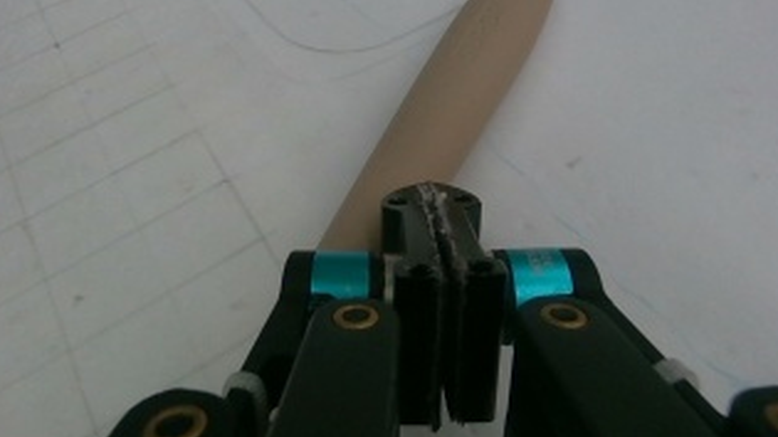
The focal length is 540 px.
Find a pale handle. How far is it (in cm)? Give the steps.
Position in the image: (472, 65)
Edges: (411, 91), (479, 132)
Apparent size = sqrt((479 - 411)^2 + (132 - 91)^2) = 79 px
Actual size: about 1.7 cm
Distance = focal length * actual size / apparent size = 540 * 1.7 / 79 = 11.6 cm
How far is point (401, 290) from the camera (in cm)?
7.4
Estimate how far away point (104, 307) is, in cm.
12.0
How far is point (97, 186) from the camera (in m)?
0.137
